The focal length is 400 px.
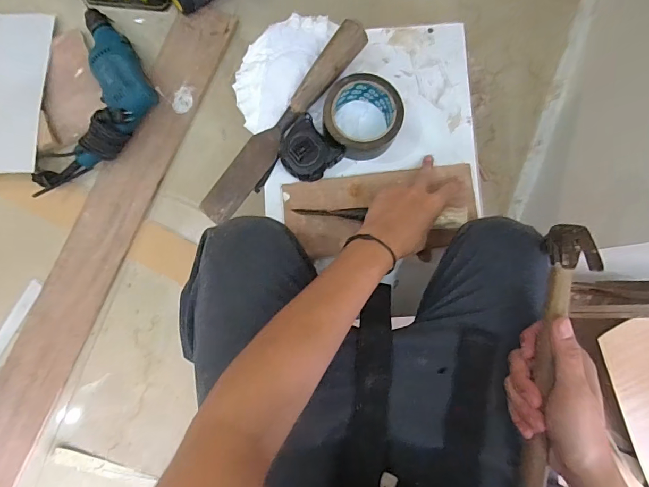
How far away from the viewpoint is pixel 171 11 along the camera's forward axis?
0.766m

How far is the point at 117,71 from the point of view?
699 mm

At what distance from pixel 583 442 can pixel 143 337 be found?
2.142 feet

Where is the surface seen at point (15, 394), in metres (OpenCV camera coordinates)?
(-0.547, 0.267, 0.712)

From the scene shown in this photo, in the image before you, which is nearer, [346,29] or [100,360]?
[346,29]

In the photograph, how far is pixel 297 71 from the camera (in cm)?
54.7

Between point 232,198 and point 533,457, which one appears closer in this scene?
point 533,457

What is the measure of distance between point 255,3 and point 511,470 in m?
0.827

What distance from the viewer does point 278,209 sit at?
1.782 ft

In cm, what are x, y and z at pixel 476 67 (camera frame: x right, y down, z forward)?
(28.5, -33.0, 75.4)

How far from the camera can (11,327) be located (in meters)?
0.730

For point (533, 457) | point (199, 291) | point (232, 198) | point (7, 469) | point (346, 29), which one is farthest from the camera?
point (7, 469)

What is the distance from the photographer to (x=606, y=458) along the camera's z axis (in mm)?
302

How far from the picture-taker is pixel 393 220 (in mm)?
423

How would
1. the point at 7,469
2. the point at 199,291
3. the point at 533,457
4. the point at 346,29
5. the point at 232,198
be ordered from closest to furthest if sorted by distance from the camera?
the point at 533,457 < the point at 199,291 < the point at 346,29 < the point at 232,198 < the point at 7,469

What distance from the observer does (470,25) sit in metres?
0.777

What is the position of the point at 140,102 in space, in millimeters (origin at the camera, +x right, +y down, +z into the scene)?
(-315, -241, 690)

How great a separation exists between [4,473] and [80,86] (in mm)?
701

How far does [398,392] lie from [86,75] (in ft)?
2.552

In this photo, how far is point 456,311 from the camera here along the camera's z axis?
14.97 inches

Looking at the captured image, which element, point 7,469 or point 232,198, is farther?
point 7,469

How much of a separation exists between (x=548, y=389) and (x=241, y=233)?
30.1 centimetres

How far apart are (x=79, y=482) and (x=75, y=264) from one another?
1.253 feet
